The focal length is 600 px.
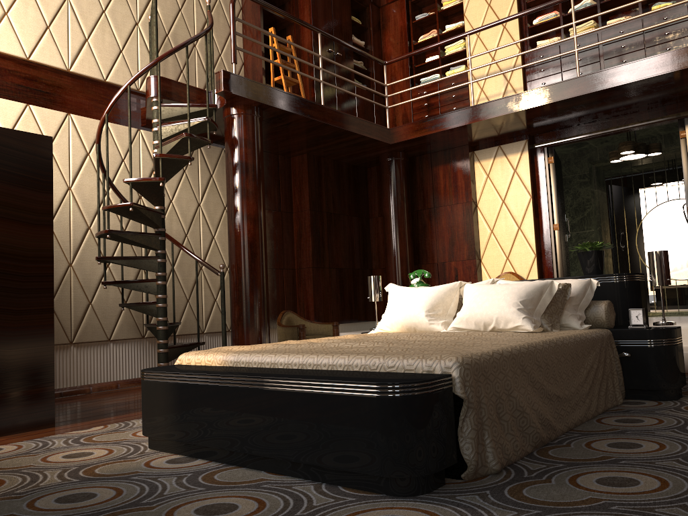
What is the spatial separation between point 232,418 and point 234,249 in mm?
2731

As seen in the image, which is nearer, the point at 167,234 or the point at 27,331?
the point at 27,331

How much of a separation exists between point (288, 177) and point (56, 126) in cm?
248

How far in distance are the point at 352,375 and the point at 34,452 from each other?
1511 mm

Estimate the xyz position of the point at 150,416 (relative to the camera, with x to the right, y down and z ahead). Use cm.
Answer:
(-78, 64, 240)

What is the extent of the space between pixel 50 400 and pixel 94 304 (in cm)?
160

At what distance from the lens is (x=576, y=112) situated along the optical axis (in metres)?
5.39

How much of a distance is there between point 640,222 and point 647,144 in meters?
1.26

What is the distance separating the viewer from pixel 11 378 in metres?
2.97

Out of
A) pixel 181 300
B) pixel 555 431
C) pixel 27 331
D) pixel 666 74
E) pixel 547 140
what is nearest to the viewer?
pixel 555 431

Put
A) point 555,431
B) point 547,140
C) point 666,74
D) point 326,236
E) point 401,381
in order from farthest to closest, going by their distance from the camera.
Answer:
point 326,236 > point 547,140 > point 666,74 > point 555,431 > point 401,381

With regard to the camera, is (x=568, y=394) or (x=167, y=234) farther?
(x=167, y=234)

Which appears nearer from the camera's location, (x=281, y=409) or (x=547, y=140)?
(x=281, y=409)

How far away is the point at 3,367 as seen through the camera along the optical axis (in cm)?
295

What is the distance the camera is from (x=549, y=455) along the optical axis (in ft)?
6.71

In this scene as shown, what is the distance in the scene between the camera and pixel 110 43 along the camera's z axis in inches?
194

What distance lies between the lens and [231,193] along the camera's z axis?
4.74 meters

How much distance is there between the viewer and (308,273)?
625 centimetres

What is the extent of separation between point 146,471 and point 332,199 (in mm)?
4732

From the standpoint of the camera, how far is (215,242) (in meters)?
5.58

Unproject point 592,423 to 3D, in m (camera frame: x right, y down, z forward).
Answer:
(1.05, 0.70, 2.52)

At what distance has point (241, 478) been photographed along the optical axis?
1.95 meters

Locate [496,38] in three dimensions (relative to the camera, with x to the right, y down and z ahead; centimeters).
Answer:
(159, -230, 624)
